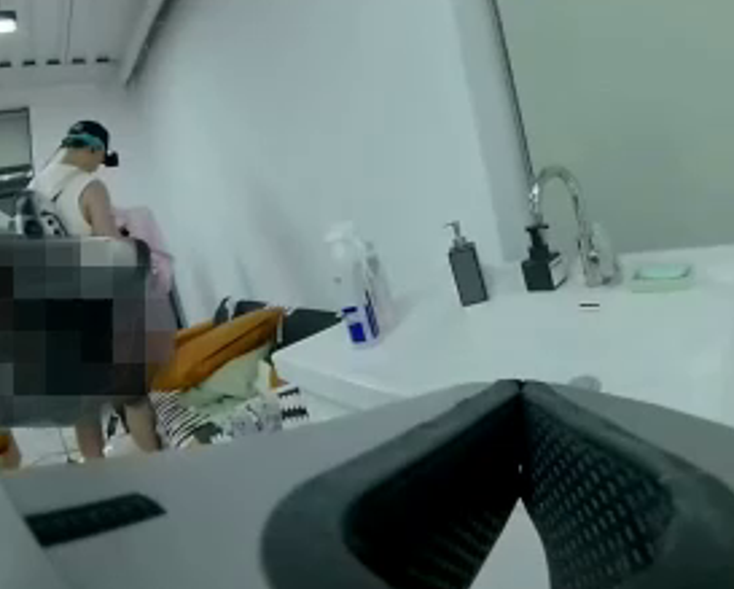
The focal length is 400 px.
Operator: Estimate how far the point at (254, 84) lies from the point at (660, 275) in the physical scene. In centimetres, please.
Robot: 171.8 cm
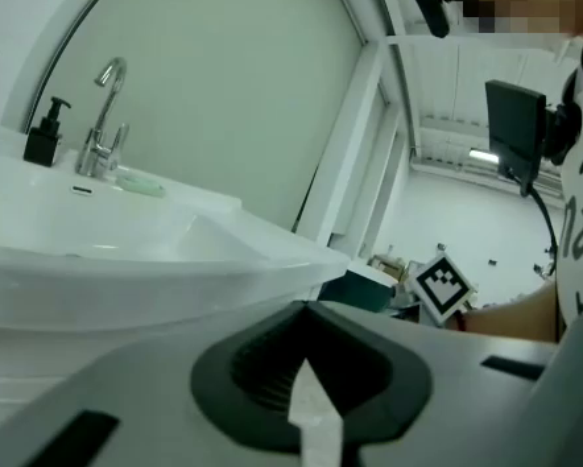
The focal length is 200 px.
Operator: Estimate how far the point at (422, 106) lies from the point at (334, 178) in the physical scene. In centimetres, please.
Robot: 212.8 cm
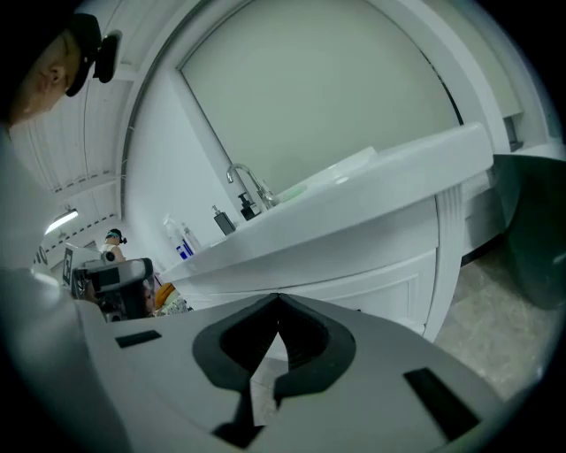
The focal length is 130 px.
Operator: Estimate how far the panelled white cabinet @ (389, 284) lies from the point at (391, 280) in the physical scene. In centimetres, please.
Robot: 0.7 cm
